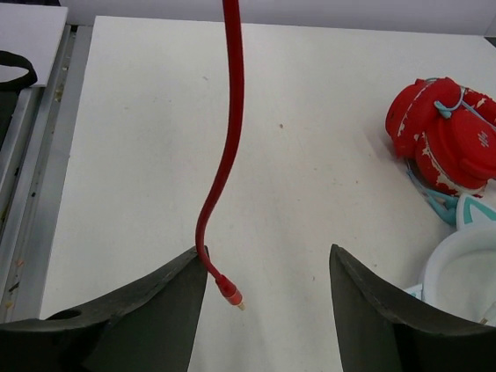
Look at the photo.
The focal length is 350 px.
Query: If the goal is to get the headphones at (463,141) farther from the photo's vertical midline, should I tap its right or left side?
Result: Left.
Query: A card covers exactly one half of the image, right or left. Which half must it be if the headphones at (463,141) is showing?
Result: Left.
